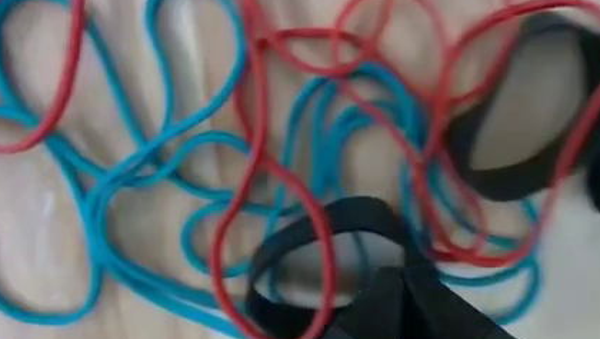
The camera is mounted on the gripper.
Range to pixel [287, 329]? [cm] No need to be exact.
I'd estimate 13 centimeters.
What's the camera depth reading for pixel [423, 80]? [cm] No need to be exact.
Its depth is about 12 centimeters.
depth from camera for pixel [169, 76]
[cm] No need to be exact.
12 centimeters, roughly.
